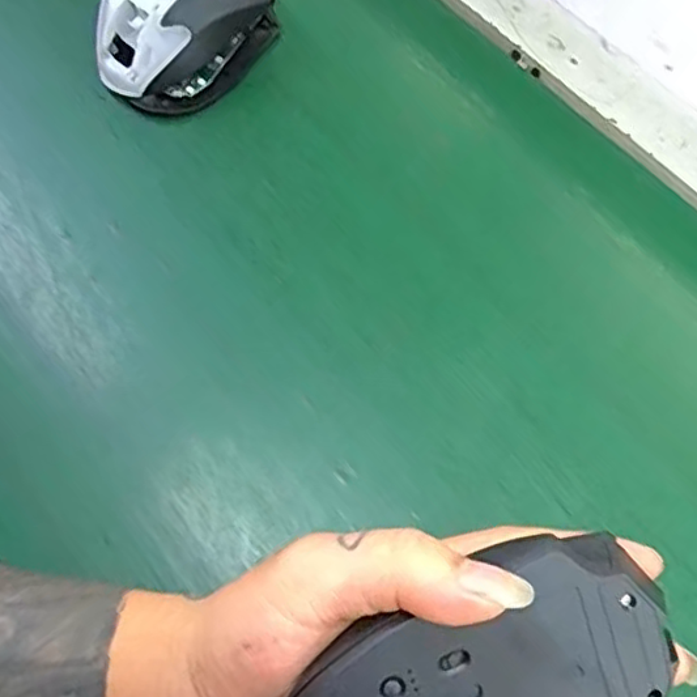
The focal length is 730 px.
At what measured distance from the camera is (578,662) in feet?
0.667

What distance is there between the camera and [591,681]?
204 mm

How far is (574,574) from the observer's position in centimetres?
20.0

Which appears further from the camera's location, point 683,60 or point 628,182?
point 683,60

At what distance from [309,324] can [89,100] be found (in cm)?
18.7

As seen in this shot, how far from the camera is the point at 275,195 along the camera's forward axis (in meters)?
0.388

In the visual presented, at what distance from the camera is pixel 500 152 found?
15.76 inches

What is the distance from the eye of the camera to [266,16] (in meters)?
0.438

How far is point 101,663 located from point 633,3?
47.1 cm

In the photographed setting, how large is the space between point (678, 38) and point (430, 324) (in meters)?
0.260

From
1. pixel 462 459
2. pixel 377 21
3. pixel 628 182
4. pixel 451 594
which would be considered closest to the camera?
pixel 451 594

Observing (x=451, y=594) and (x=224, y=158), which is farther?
(x=224, y=158)

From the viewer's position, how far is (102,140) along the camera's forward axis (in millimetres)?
399

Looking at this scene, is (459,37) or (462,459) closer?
(462,459)

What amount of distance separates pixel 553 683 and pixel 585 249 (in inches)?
9.25

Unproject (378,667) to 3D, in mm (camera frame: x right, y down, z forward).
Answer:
(8, 84, 193)

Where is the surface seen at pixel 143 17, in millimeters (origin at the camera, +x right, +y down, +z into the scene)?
(-109, -175, 387)

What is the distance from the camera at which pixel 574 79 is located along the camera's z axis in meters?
0.429

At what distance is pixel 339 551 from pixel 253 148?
10.50 inches

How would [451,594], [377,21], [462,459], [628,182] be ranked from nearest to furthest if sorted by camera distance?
[451,594] → [462,459] → [628,182] → [377,21]

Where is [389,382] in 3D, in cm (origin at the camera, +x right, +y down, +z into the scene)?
(2.0, 1.6, 35.2)

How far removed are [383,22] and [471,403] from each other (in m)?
0.243

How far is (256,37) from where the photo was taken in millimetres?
439
